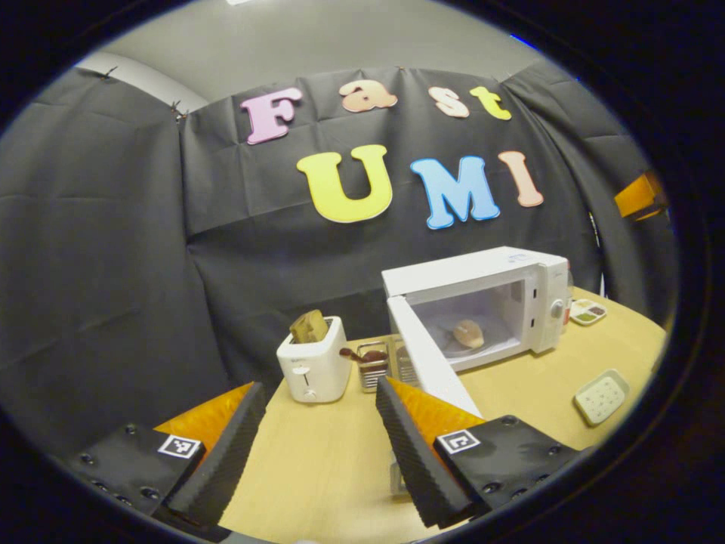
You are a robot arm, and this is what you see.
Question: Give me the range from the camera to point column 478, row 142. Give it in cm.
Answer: That's 88.5 centimeters.

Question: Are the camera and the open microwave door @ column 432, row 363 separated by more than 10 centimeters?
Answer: yep

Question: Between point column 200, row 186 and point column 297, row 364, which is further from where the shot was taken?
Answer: My answer is point column 200, row 186.

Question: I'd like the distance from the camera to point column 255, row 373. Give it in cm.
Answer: Maybe 86.1 centimeters.

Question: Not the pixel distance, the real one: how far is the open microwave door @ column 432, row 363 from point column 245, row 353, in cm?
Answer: I get 86.5 centimeters.

